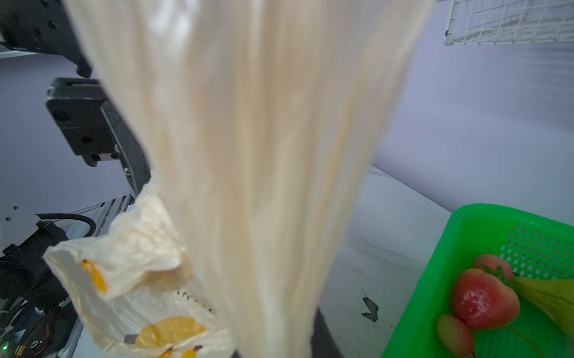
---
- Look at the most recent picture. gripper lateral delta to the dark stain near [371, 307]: 0.136 m to the right
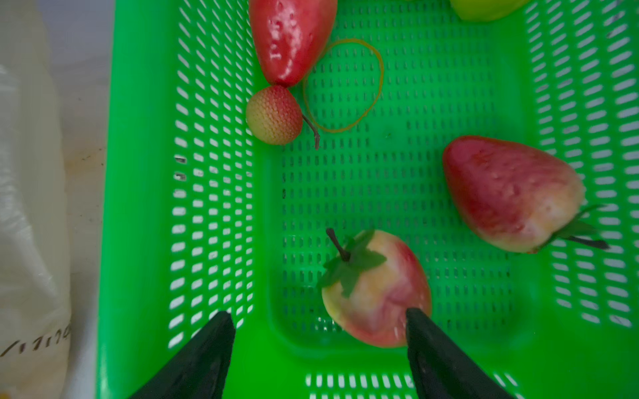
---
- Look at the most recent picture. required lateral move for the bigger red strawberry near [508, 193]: right
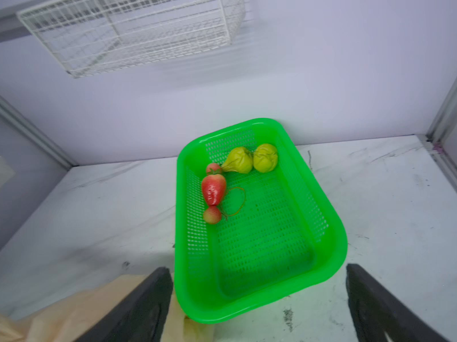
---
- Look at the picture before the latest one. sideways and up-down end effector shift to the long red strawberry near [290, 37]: 0.014 m to the left and 0.106 m up
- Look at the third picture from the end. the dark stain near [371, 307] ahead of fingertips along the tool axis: 0.124 m
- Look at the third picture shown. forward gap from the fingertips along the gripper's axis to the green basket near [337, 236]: 0.148 m
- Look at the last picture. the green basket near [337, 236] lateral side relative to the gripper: right
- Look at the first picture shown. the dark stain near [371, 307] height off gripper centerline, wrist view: 0.220 m down
